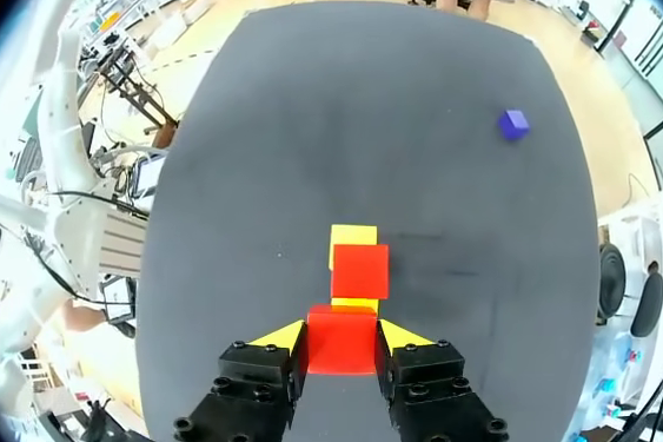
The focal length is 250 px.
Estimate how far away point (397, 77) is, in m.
0.299
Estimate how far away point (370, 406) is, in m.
0.220
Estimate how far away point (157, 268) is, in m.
0.260
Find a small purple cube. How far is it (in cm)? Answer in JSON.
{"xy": [514, 124], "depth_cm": 24.9}
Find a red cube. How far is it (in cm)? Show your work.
Position in the image: (359, 265)
Edges: (332, 271), (388, 271)
Size in pixels = 388 − 332 = 56 px
Real size ≈ 3.0 cm
Distance = focal length × real size / size in pixels = 250 × 3.0 / 56 = 13.4 cm
